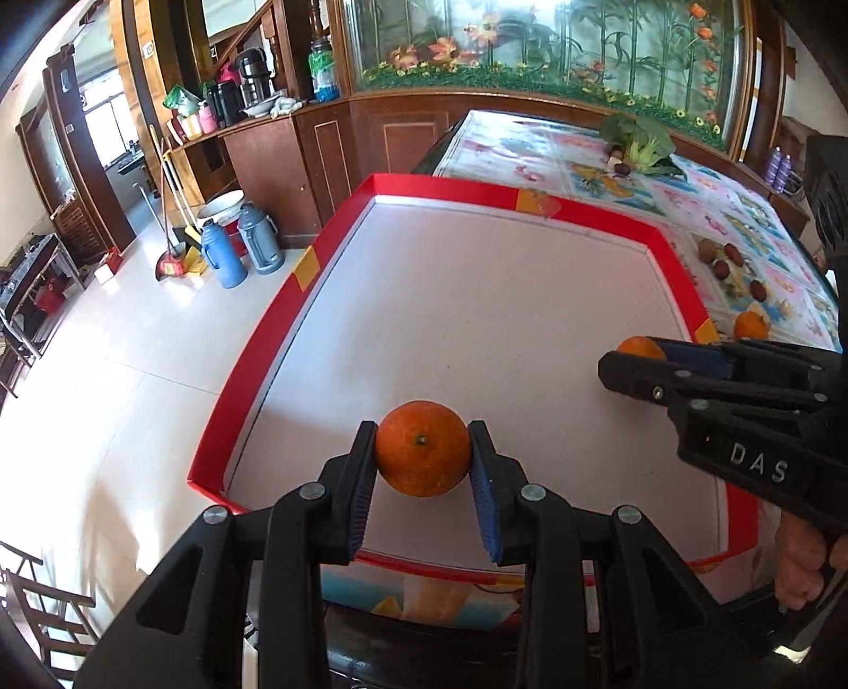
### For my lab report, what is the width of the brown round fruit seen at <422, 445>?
Approximately 31 millimeters.

